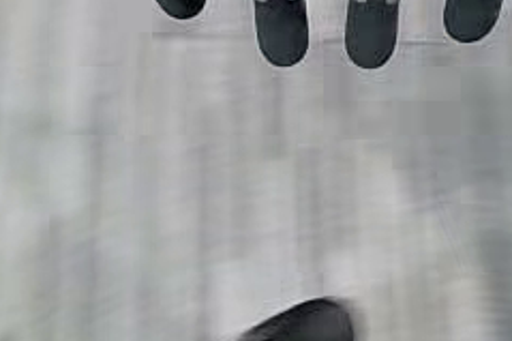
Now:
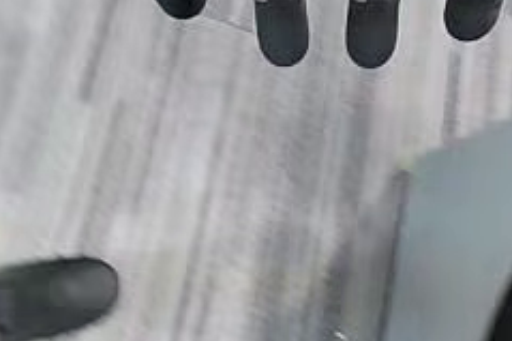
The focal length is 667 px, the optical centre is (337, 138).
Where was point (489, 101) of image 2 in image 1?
out of view
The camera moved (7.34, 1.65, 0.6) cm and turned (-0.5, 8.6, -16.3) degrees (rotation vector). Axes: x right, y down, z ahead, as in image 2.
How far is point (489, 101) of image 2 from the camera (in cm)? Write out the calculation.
Match in image 1: out of view, so can't triangulate
Depth ~ 75.7 cm
